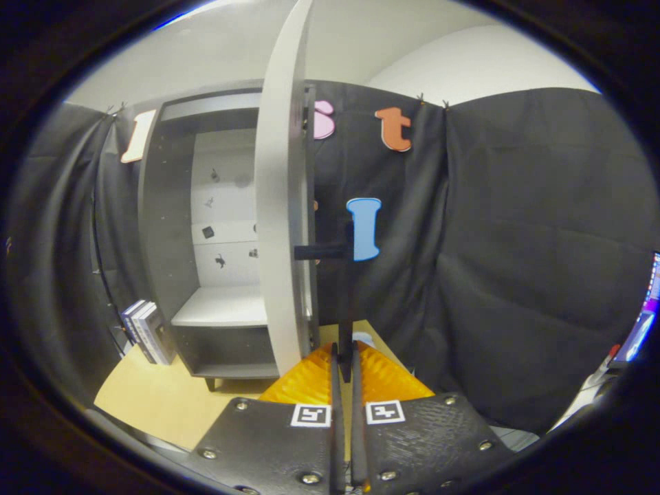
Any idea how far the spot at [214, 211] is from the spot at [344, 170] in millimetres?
I get 535 millimetres.
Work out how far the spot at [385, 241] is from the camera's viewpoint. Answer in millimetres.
It's about 990 millimetres away.
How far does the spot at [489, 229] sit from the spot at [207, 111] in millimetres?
Somewhere around 953 millimetres.
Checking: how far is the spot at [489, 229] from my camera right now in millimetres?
About 674 millimetres from the camera.
